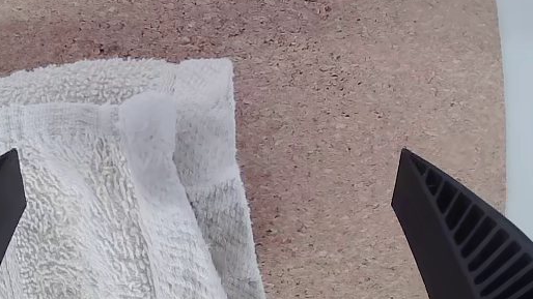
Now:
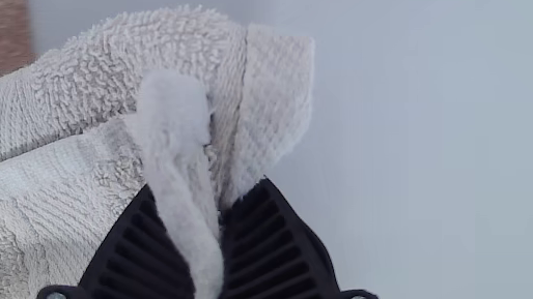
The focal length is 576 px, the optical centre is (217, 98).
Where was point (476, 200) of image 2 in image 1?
out of view
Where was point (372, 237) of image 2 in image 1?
out of view
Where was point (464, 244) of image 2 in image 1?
out of view
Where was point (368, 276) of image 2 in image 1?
out of view
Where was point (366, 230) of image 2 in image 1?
out of view
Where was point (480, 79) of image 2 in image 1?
out of view
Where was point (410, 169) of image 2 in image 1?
out of view
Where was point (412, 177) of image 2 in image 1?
out of view
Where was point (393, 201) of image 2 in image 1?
out of view
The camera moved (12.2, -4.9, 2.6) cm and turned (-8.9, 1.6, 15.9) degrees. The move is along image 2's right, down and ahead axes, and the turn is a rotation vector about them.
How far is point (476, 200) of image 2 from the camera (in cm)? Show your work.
In image 1: out of view, so can't triangulate
Depth by eye ≈ 13.9 cm
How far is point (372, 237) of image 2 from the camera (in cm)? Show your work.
In image 1: out of view, so can't triangulate
Depth by eye ≈ 14.0 cm
